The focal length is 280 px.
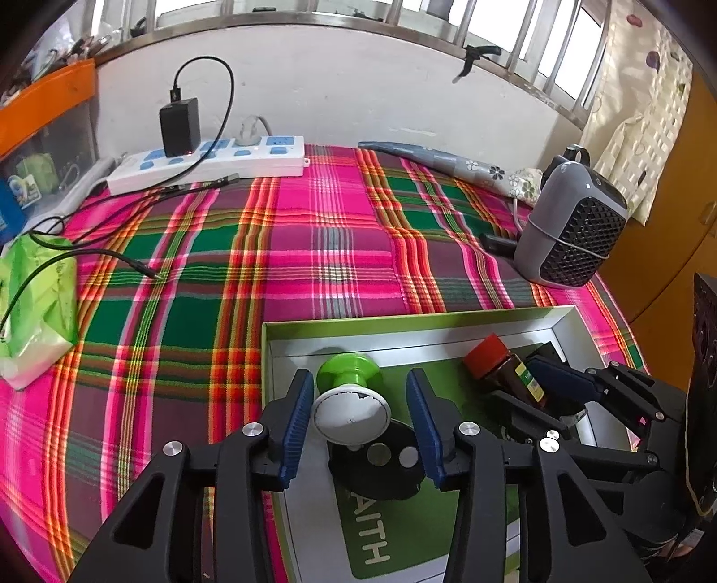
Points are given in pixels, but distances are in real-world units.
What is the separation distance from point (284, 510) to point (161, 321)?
135mm

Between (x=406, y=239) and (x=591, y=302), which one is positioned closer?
(x=406, y=239)

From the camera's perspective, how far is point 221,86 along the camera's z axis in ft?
1.006

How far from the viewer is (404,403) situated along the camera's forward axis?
14.7cm

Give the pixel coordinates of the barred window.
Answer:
(529, 40)

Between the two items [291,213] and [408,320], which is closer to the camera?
[408,320]

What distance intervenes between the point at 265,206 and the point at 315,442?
0.205 m

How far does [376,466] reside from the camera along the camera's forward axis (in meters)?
0.106

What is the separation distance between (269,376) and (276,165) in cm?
23.2

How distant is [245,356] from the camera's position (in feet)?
0.483

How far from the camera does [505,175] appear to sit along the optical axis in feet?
1.077

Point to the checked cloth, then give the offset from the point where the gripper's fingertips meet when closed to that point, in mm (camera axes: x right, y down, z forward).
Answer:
(313, 250), offset (-34, -76, 75)

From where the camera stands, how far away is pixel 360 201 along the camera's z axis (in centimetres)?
26.9

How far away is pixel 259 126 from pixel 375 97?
228 millimetres

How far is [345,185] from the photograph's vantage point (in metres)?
0.283

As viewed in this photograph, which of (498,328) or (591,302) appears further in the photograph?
(591,302)

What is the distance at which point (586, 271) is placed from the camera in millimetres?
214

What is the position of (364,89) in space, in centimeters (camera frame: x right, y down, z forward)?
(1.1, -37.7, 37.4)

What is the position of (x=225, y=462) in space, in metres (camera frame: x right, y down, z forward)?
(-0.036, 0.043, 0.060)
